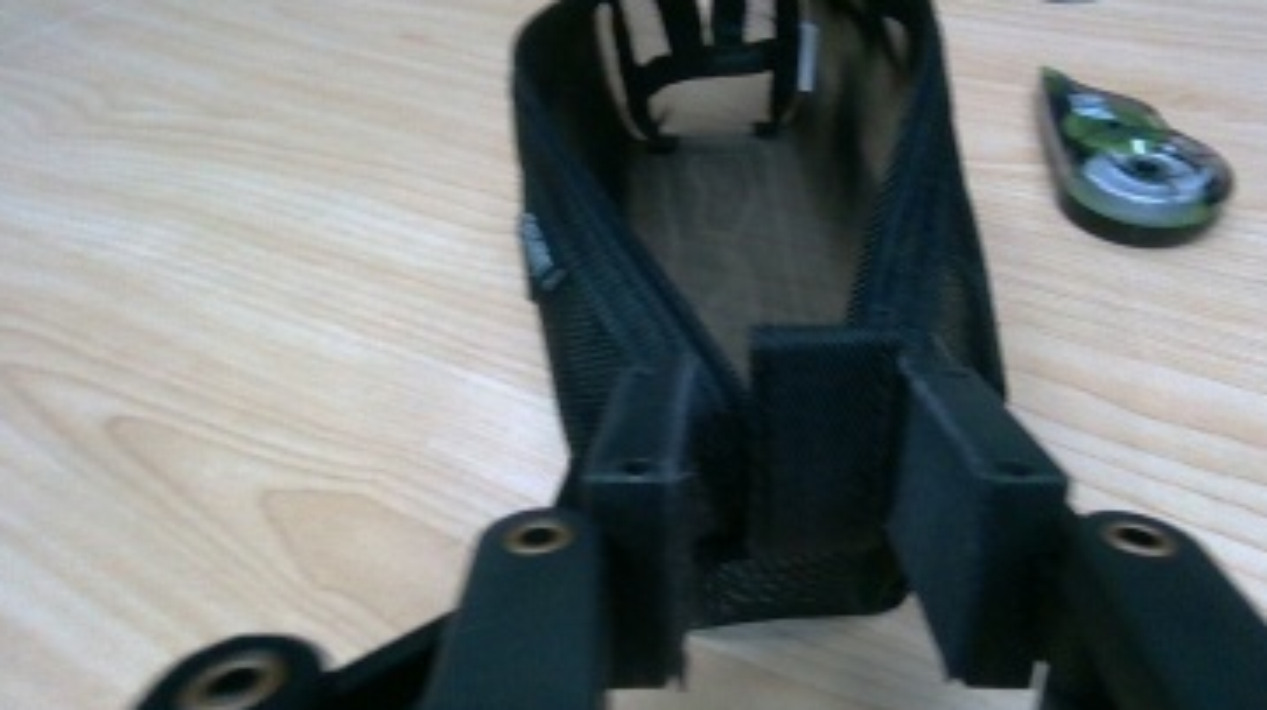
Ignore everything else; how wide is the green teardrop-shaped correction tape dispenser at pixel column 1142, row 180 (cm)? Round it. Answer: Approx. 6 cm.
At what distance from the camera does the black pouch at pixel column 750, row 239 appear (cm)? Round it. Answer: Approx. 24 cm.
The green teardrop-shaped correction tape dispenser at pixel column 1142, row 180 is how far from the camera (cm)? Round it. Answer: Approx. 23 cm.
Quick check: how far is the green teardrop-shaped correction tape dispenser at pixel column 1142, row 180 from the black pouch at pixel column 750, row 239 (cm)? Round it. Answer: Approx. 12 cm.
